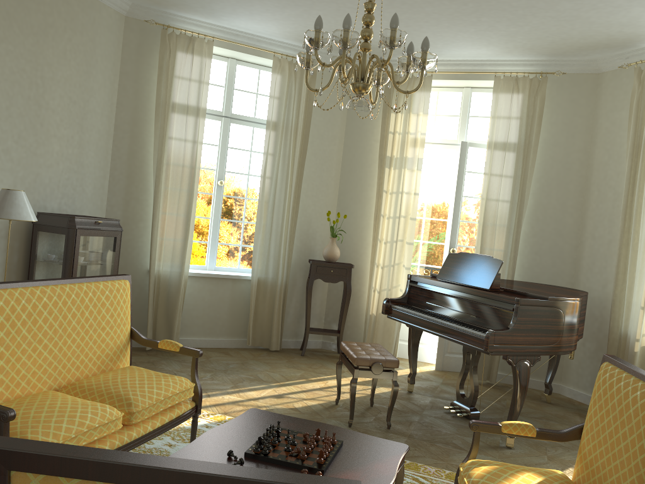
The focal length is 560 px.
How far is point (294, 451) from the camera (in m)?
2.546
